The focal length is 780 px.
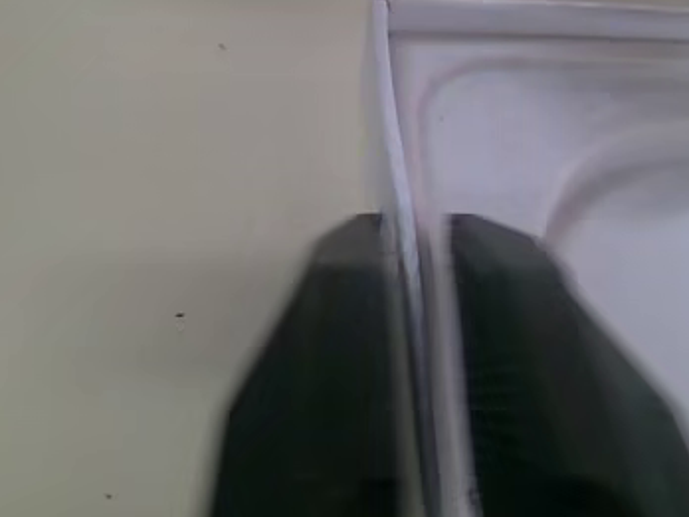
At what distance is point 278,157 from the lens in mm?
111

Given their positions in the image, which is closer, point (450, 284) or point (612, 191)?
point (450, 284)

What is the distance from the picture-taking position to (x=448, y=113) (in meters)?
0.109

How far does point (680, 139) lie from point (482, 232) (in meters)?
0.048

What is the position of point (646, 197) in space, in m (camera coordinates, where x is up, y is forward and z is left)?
(0.009, 0.115, -0.045)

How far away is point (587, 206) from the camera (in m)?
0.112

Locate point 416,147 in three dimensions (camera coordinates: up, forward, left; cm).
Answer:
(1.5, 10.7, -1.0)

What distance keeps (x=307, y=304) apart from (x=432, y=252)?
2.9 centimetres

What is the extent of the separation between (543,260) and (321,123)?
0.144 ft

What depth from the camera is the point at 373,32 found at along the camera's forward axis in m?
0.114

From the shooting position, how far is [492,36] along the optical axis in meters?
0.111

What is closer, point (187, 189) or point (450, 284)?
point (450, 284)

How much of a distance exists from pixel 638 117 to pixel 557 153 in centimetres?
1.5

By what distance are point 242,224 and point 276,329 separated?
1.47 inches

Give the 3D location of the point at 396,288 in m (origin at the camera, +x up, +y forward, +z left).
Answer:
(-0.003, 0.085, -0.006)

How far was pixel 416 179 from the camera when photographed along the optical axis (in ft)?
0.346

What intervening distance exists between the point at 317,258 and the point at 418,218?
0.024 m

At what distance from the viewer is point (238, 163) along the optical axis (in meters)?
0.112

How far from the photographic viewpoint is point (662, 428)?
6.8 cm

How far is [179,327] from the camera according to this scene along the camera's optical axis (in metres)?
0.104
